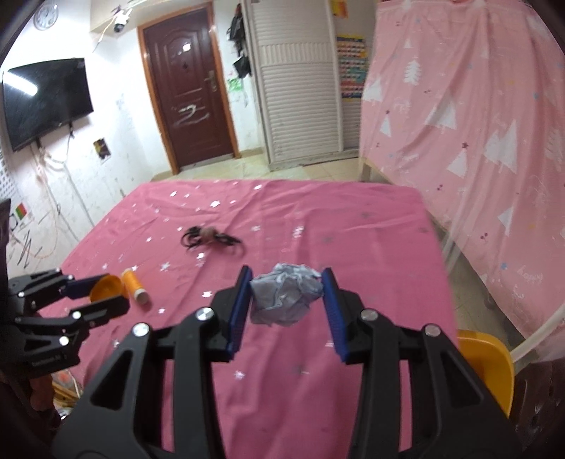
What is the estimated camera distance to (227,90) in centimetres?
205.2

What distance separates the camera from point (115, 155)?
5.150 ft

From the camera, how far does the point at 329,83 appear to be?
1694 mm

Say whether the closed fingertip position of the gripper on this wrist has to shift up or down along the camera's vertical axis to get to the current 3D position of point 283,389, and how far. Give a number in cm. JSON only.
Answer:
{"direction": "down", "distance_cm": 8.0}

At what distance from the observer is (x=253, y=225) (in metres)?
0.267

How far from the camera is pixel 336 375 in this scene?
12.3 cm

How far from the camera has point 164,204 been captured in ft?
1.120

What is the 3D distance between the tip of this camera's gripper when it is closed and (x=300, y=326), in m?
0.056

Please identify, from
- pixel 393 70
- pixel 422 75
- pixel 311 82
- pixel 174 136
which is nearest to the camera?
pixel 422 75

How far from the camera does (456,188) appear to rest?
80.4cm

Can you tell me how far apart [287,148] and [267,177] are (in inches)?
13.48

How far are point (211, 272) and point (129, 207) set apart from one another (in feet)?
0.973

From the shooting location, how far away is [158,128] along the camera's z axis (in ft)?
6.935

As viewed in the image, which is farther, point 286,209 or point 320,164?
point 320,164

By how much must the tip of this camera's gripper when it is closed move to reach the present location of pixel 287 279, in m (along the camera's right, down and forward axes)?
(-0.001, -0.008, -0.021)

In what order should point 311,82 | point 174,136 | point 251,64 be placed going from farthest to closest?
point 174,136, point 311,82, point 251,64

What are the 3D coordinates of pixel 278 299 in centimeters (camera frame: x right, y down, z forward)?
(-0.4, 3.8, 10.4)

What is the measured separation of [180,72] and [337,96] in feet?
5.794

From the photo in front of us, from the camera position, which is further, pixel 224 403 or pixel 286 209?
pixel 286 209

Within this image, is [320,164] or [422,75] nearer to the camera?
[422,75]

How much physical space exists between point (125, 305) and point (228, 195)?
9.22 inches

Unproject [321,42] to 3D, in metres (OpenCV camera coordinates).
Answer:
(0.309, -1.610, 1.427)

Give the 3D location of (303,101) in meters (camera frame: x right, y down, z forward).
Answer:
(0.151, -1.113, 1.766)

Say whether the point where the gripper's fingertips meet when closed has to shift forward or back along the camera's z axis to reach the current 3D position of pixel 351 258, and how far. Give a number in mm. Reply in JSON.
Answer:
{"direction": "forward", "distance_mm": 80}

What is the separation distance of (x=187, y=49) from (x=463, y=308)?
324.6 cm

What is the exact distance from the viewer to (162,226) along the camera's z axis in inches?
11.45

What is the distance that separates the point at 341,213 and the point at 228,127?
96.65 inches
